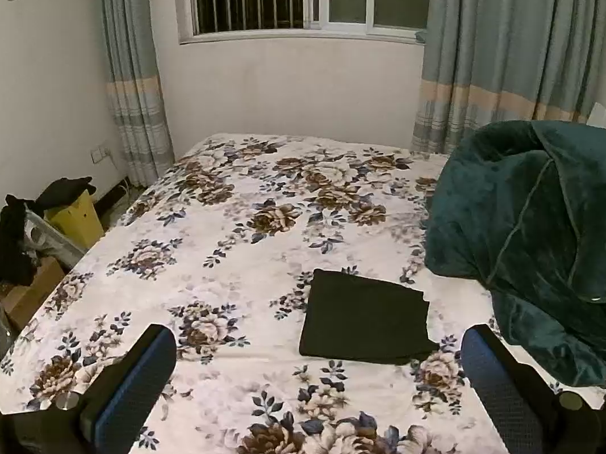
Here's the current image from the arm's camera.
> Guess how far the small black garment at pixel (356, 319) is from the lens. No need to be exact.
83 centimetres
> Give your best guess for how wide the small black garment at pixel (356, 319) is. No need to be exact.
30 centimetres
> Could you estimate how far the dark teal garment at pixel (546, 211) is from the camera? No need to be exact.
83 centimetres
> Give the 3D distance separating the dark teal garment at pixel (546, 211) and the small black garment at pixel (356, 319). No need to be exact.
60 centimetres
